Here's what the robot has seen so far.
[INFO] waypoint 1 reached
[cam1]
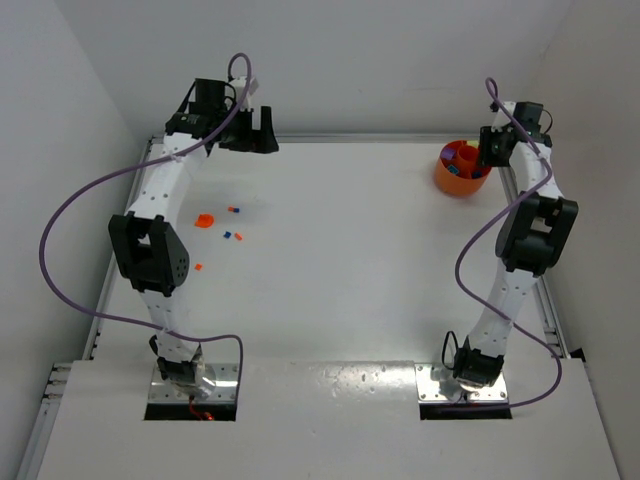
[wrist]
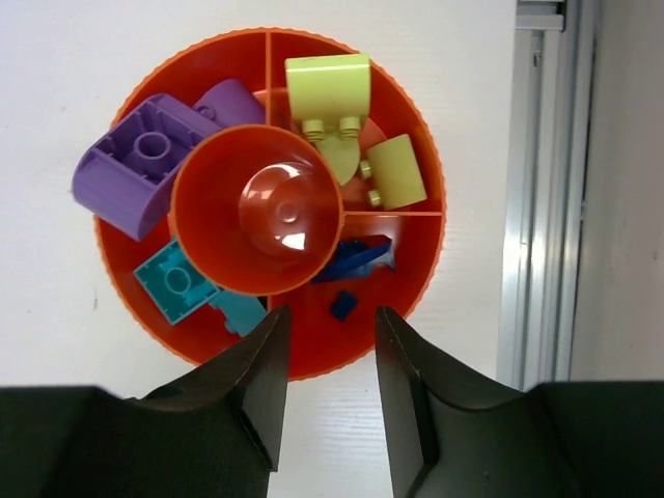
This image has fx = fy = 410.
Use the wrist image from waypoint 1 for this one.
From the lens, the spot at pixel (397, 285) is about 21.0 cm away.
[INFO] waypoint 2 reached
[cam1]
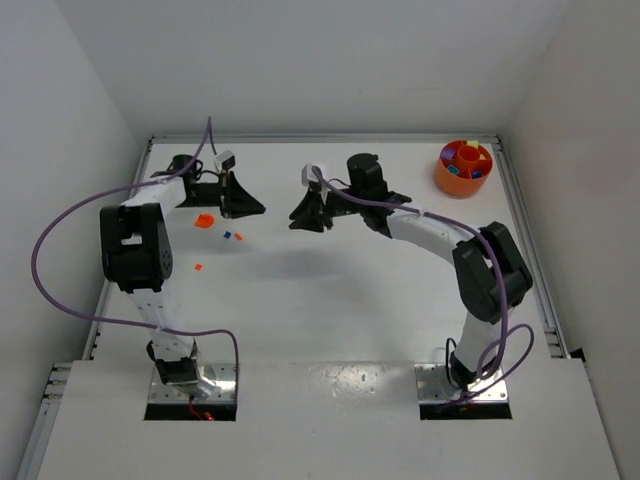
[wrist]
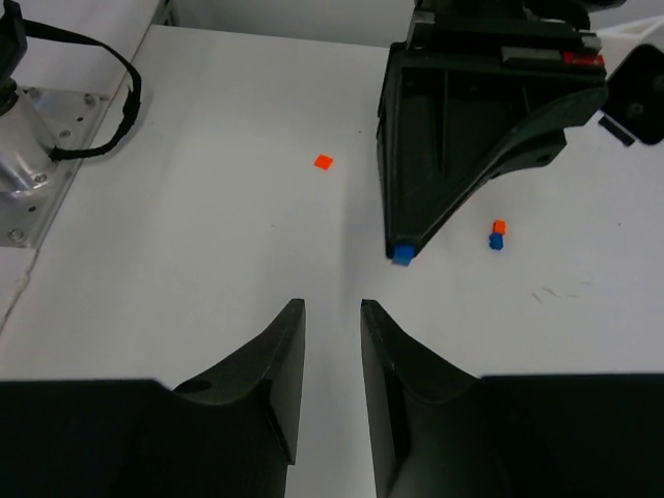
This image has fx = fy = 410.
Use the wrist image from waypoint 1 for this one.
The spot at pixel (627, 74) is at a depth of 24.8 cm.
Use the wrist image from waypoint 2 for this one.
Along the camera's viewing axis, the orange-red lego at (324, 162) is 44.5 cm out.
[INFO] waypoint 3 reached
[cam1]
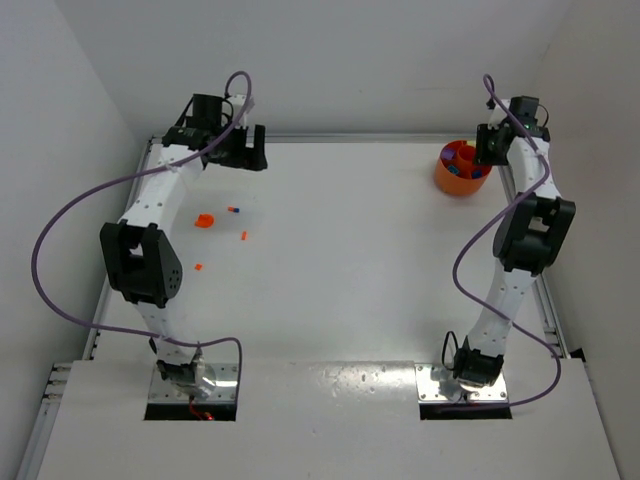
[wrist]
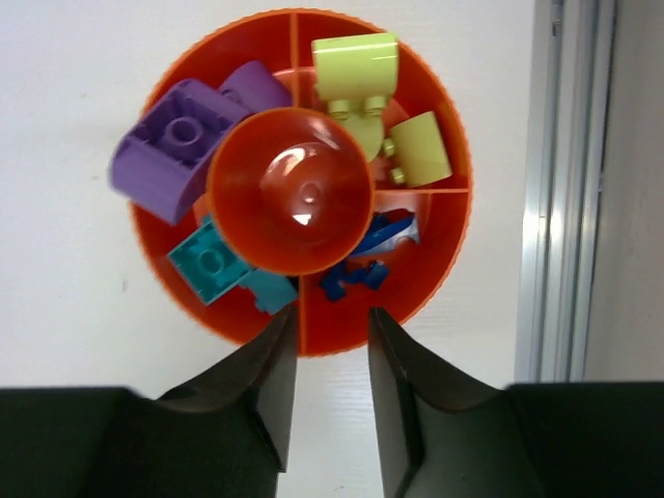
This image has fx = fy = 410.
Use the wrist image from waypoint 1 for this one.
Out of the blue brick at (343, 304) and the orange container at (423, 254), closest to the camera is the orange container.
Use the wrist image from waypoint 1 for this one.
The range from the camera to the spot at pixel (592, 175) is 27.8 cm.
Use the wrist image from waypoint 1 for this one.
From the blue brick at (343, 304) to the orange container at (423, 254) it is 5.7 cm.
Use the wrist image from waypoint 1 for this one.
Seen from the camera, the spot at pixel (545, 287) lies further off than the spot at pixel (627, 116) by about 4.0 cm.
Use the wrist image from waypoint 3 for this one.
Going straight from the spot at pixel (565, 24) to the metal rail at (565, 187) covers 10.7 cm.
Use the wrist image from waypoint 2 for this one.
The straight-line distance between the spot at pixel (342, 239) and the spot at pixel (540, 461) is 36.9 cm.
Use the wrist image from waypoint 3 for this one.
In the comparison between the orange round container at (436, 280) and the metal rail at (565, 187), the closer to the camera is the orange round container.
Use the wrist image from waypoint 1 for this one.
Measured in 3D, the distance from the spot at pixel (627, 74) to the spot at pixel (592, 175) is 6.4 cm.
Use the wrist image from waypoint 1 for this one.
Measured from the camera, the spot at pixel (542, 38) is 27.1 cm away.
